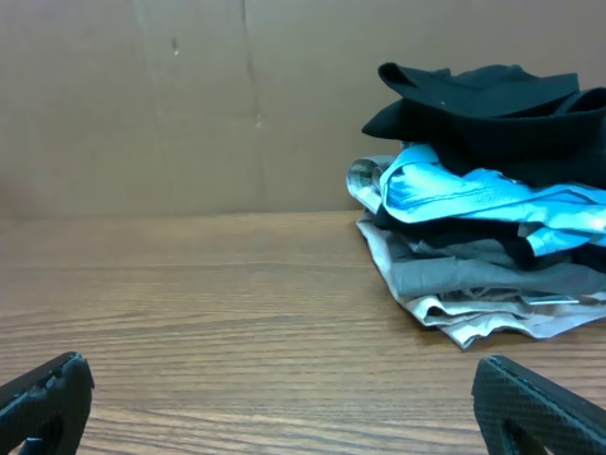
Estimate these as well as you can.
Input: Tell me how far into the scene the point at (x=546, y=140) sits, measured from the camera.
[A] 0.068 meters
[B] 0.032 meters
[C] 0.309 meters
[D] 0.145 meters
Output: [C] 0.309 meters
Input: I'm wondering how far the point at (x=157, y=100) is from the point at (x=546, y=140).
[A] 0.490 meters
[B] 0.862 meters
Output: [A] 0.490 meters
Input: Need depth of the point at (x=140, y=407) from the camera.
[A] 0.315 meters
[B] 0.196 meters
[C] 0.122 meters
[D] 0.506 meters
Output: [A] 0.315 meters
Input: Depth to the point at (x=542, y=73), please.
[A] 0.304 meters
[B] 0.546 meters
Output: [B] 0.546 meters
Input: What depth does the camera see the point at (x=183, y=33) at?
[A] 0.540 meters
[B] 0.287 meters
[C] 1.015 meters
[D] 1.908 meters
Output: [A] 0.540 meters
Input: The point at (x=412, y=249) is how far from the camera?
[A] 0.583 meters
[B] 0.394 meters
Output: [B] 0.394 meters
